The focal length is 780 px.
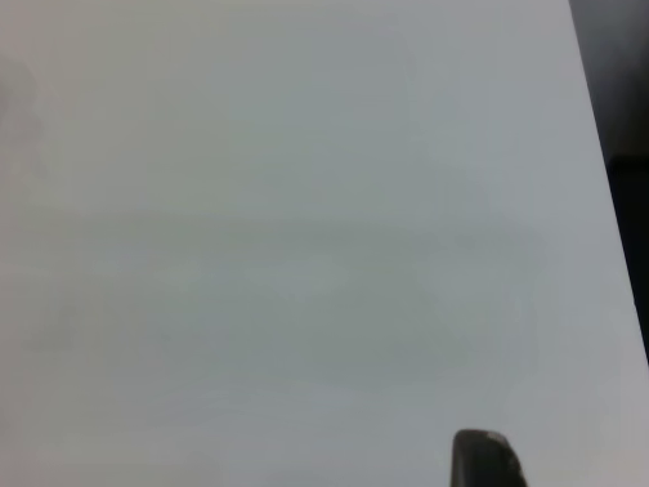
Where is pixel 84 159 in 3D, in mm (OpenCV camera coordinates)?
(-162, -57, 530)

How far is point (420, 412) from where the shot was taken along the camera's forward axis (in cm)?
44.9

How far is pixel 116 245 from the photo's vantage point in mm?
496

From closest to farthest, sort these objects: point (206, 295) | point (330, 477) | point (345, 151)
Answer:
1. point (330, 477)
2. point (206, 295)
3. point (345, 151)

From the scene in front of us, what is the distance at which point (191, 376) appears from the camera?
1.491ft

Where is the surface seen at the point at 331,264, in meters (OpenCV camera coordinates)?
(0.004, 0.013, 0.495)

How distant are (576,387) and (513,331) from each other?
47 millimetres

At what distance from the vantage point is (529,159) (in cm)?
54.2

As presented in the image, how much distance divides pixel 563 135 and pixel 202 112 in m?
0.251

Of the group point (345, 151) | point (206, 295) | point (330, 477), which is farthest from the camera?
point (345, 151)

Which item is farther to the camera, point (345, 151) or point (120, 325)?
point (345, 151)

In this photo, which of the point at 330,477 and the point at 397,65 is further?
the point at 397,65

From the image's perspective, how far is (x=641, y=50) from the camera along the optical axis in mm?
963

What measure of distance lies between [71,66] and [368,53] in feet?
0.710

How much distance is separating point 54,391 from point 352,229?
0.206 m

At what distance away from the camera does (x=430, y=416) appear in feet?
1.469

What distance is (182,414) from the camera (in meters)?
0.443

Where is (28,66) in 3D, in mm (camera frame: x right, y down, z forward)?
(-213, -127, 568)

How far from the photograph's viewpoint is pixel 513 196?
526 mm

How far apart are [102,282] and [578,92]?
357 millimetres

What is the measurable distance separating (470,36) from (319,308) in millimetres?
253

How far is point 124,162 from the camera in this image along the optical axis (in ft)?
1.735

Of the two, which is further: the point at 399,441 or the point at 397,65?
the point at 397,65
